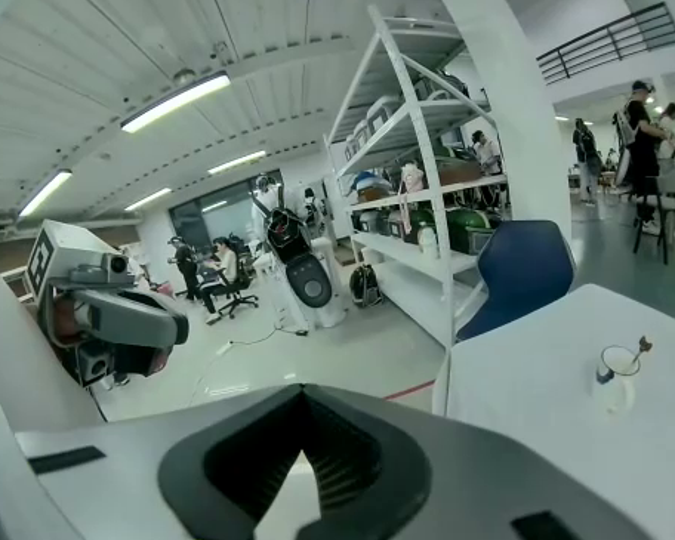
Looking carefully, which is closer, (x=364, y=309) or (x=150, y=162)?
(x=364, y=309)

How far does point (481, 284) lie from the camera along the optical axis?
117.8cm

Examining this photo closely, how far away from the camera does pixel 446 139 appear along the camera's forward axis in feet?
19.753

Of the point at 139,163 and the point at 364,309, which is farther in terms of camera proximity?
the point at 139,163

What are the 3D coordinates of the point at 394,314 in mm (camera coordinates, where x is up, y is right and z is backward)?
(-420, 548, -2106)

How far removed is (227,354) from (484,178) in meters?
2.561

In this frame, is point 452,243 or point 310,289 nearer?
point 452,243

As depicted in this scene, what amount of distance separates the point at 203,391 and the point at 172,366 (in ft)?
2.720

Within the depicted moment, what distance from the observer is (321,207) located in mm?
5321

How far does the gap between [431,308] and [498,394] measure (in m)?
1.378

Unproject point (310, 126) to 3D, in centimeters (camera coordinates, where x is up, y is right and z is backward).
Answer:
(301.7, -50.7, -424.3)

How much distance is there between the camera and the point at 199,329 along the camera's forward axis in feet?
9.236

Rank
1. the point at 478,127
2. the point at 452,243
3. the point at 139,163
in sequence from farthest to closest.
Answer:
the point at 478,127, the point at 139,163, the point at 452,243

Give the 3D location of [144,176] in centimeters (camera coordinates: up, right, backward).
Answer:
(196.6, -384.1, -339.1)

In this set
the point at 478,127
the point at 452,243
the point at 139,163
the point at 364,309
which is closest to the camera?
the point at 452,243

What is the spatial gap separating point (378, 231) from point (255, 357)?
75.18 inches

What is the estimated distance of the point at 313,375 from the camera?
5.096ft

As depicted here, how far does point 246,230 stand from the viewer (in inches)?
187.62

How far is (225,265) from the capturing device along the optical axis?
3.002 metres

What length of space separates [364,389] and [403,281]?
4.258 ft

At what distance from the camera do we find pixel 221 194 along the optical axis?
454.9 cm

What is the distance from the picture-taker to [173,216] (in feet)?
14.021

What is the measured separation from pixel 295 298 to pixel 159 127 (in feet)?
10.259
